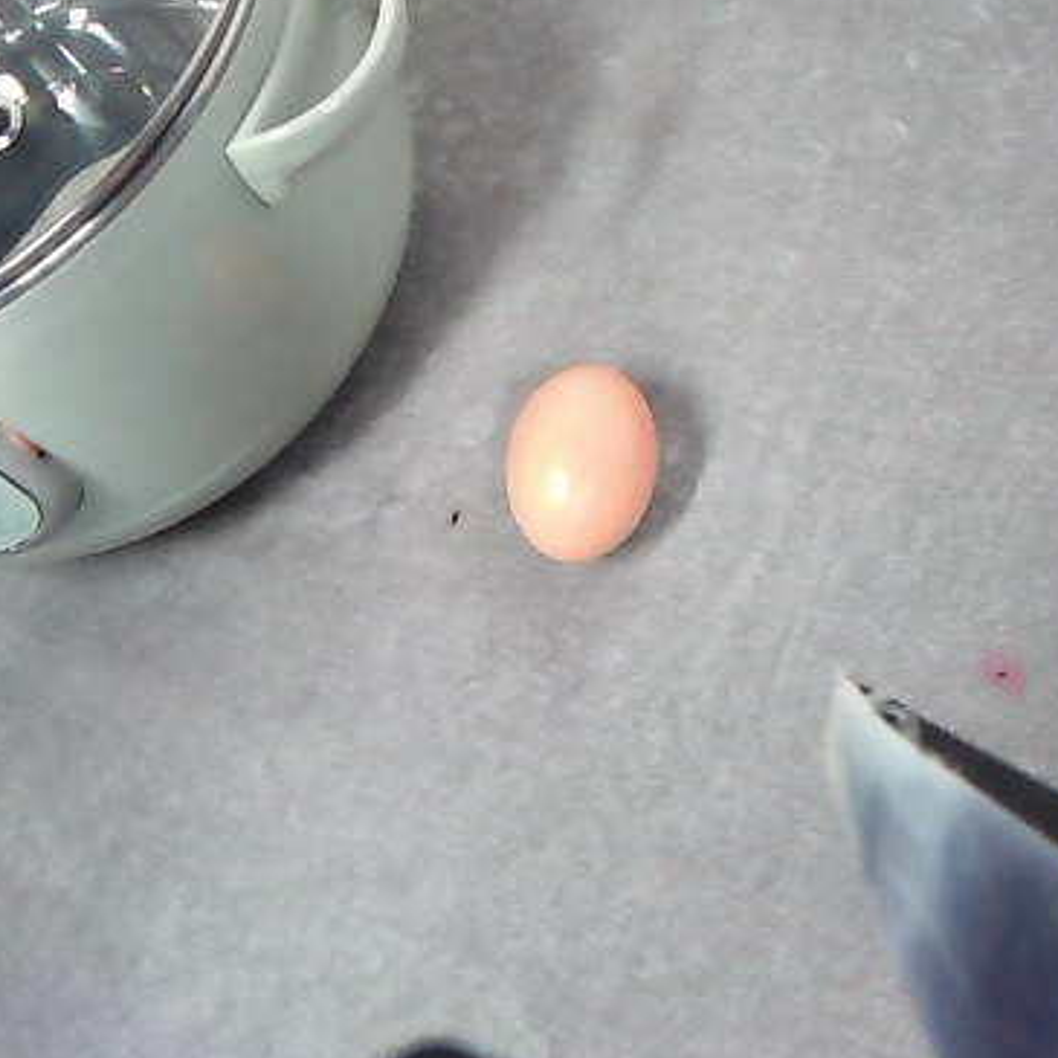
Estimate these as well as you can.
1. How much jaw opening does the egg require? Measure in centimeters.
Probably around 4.2 cm.
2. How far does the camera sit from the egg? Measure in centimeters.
35.4 cm.
